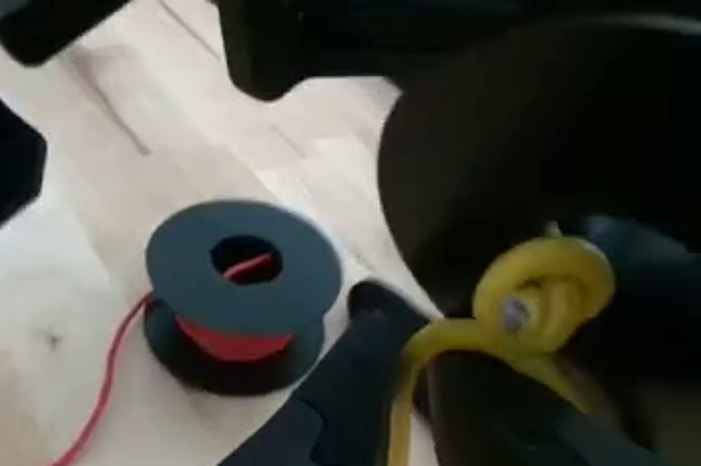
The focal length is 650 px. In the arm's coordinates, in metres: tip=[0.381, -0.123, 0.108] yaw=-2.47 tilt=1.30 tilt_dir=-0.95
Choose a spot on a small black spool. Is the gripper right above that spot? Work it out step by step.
Small black spool: at (219, 231)
Where the gripper would land: (414, 344)
Offset right in the image ≈ -0.045 m
Offset up in the image ≈ 0.110 m
Image right, in the arm's axes = (cos(yaw), sin(yaw)) = (cos(-2.47), sin(-2.47)) = (-0.783, -0.622)
Image up, in the arm's axes = (-sin(yaw), cos(yaw)) = (0.622, -0.783)
Move = offset right * image right + offset up * image up = -0.045 * (-0.783, -0.622) + 0.110 * (0.622, -0.783) = (0.104, -0.058) m
New position = tip + move = (0.381, -0.123) + (0.104, -0.058) = (0.485, -0.181) m
Length of the move = sqrt(0.104^2 + (-0.058)^2) = 0.119 m
Lined up (within 0.02 m)? 0.119 >= 0.02, so no
